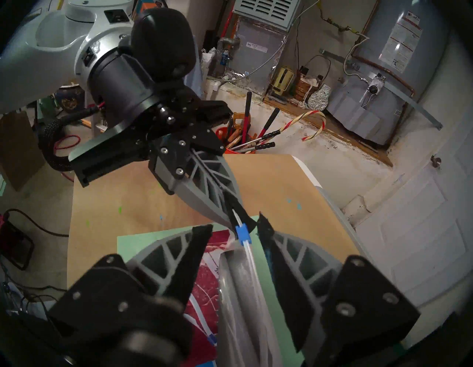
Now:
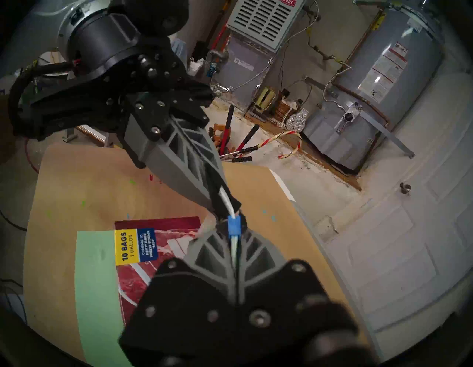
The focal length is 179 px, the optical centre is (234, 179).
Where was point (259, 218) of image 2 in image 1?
[285, 208]
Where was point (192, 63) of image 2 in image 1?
[204, 54]
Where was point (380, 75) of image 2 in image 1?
[399, 44]
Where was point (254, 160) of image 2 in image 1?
[277, 145]
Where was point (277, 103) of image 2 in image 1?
[296, 82]
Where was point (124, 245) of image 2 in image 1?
hidden
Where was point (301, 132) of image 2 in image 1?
[324, 110]
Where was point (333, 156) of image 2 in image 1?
[361, 132]
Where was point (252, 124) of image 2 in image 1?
[272, 107]
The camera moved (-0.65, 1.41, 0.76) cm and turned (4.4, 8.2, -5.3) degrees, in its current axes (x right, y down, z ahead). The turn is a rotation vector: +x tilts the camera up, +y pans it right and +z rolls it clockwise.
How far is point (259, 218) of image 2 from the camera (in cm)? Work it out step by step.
Match in image 1: (285, 208)
Lens distortion: small
With the camera's turn undone = (285, 208) rotated by (-4.4, -8.2, 5.3) degrees = (255, 225)
Parallax in y = 225 - 218 = 7 px, too small to triangulate
Estimated depth ≈ 33.6 cm
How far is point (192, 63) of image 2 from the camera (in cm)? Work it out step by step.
Match in image 1: (204, 54)
Lens distortion: too large to triangulate
Estimated depth ≈ 116.8 cm
